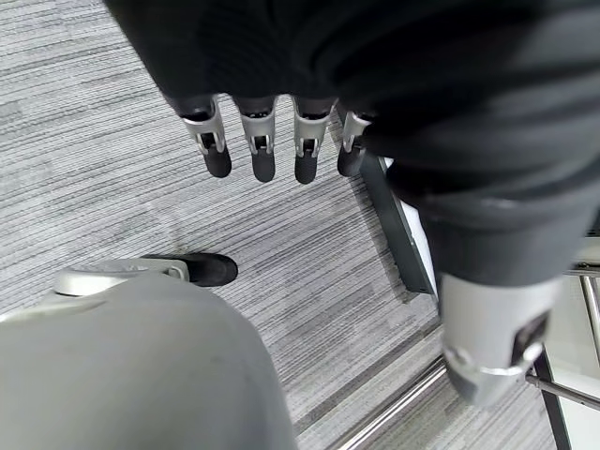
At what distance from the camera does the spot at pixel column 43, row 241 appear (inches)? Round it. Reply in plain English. The camera is separated from the spot at pixel column 43, row 241 by 20 inches.
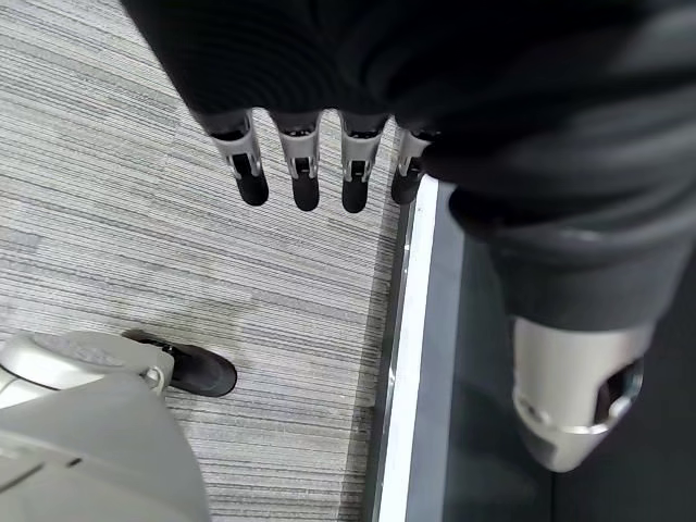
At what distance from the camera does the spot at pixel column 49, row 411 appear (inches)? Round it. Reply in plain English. The camera is separated from the spot at pixel column 49, row 411 by 5 inches.
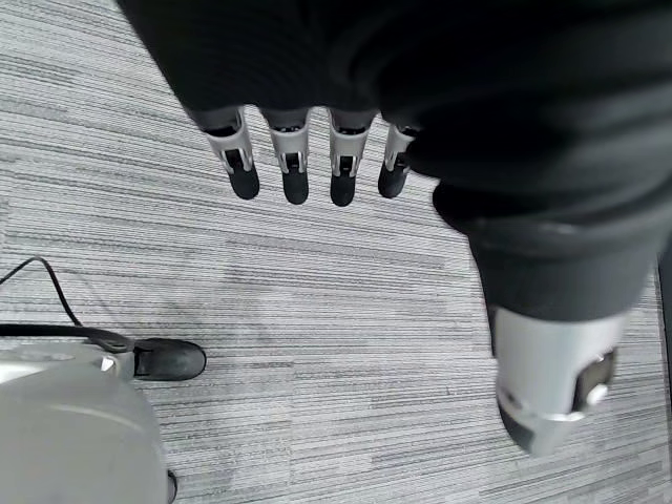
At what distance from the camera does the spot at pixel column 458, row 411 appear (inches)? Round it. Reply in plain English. The camera is separated from the spot at pixel column 458, row 411 by 32 inches.
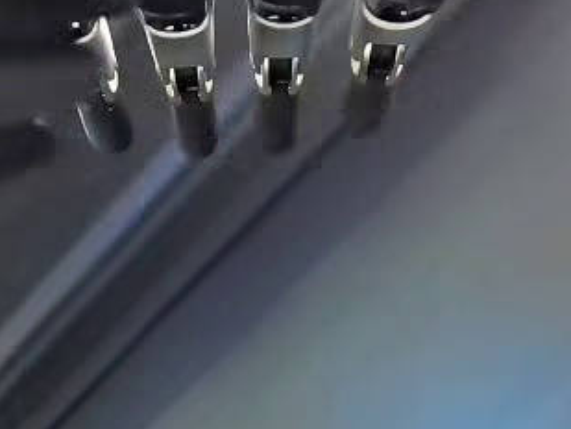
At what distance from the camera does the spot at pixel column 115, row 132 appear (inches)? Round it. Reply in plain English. The camera is separated from the spot at pixel column 115, row 132 by 7 inches.
